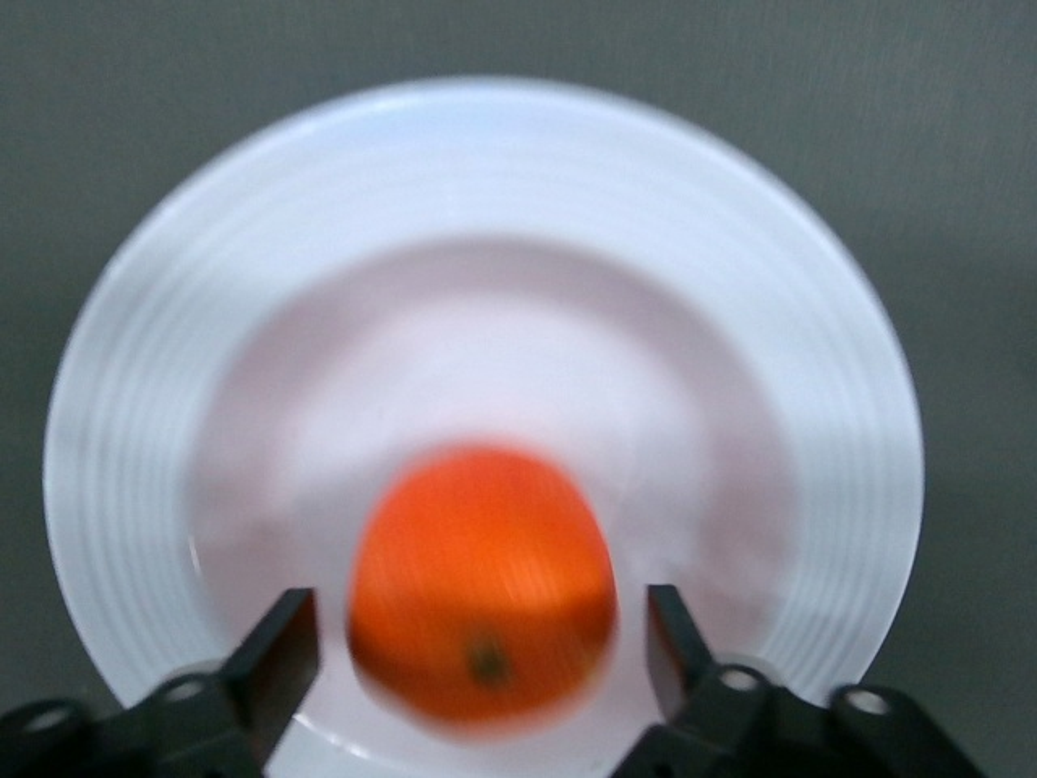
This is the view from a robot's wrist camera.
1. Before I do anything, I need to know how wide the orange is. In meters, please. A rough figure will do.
Approximately 0.06 m
